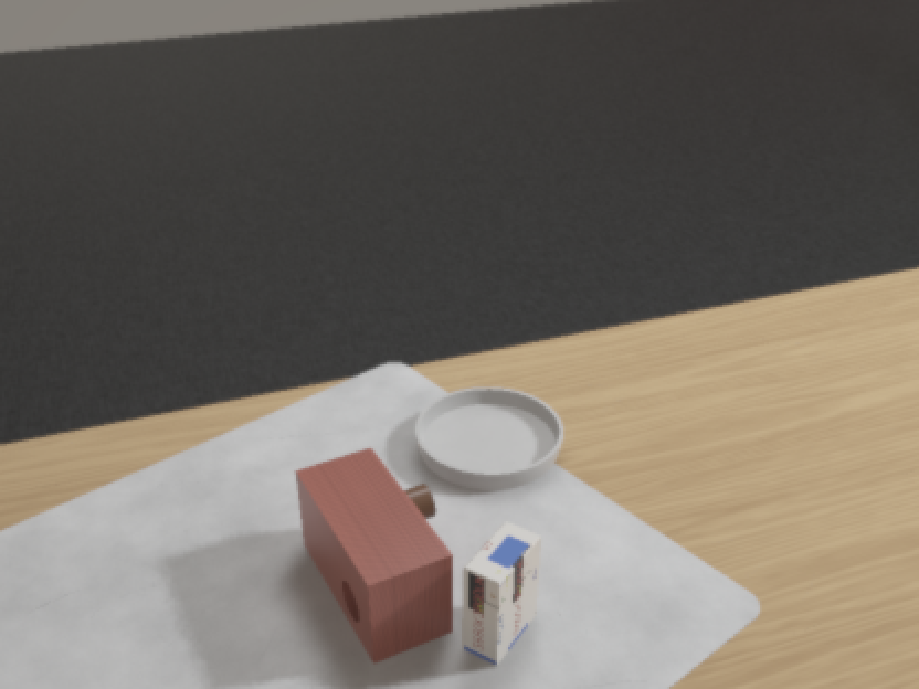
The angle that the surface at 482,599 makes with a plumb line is 0 degrees.
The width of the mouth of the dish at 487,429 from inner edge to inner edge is 86 mm.
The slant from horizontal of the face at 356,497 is 0 degrees.
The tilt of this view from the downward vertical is 59 degrees.
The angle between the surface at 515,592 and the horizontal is 90 degrees.
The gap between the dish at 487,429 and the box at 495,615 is 85 mm.
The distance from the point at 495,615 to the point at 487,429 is 188 mm.
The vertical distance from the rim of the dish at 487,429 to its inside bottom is 10 mm.
